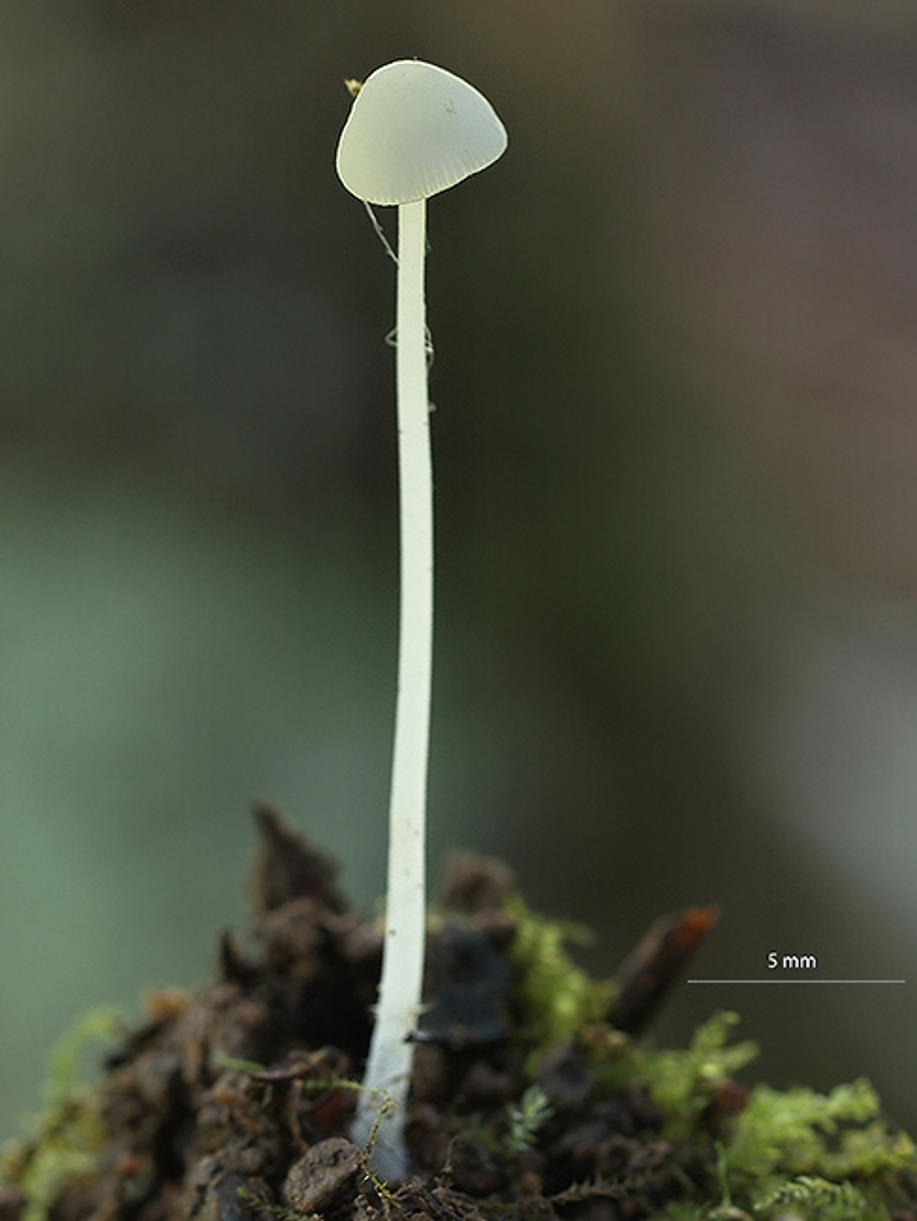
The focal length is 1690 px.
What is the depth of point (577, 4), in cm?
5.6
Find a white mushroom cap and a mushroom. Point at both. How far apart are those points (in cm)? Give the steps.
White mushroom cap: at (416, 134), depth ≈ 3.8 cm
Mushroom: at (404, 173), depth ≈ 3.8 cm
Difference across the image ≈ 0.1 cm
Depth difference = 3.8 − 3.8 = 0.0 cm
Total distance = √(difference across the image² + depth difference²) = √(0.1² + 0.0²) = 0.1 cm
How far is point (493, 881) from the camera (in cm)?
5.2
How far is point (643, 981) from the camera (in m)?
0.047
